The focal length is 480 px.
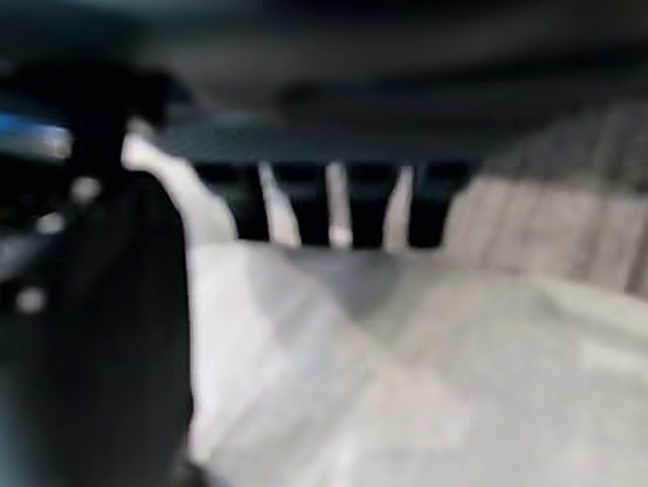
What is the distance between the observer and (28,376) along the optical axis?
52 millimetres

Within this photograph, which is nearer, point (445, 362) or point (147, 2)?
point (147, 2)

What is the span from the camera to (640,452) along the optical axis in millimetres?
125

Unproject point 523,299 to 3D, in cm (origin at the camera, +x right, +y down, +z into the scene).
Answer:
(6.6, 1.8, 15.5)

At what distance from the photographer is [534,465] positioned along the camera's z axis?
128 mm

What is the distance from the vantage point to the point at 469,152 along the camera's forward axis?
0.083 metres

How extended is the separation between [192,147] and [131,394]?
0.041 metres

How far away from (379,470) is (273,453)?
3.2 centimetres

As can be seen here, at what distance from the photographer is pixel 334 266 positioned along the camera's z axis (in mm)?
171

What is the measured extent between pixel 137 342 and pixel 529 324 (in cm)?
12.1

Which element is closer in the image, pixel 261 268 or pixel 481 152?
pixel 481 152

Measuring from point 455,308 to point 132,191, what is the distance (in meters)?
0.117

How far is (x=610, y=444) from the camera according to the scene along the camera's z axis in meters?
0.128

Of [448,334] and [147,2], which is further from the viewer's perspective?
[448,334]

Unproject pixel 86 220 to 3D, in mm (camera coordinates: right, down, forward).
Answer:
(-26, -2, 56)

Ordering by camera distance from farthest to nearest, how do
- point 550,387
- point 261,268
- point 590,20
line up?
point 261,268
point 550,387
point 590,20

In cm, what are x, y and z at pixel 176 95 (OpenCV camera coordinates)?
(-1.8, -1.8, 6.3)

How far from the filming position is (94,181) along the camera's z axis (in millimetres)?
58

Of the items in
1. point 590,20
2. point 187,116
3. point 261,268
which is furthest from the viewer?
point 261,268

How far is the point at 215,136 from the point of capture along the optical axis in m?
0.078

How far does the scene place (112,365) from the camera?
65mm

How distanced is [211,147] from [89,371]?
4.2cm

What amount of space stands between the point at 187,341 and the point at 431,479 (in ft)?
0.268
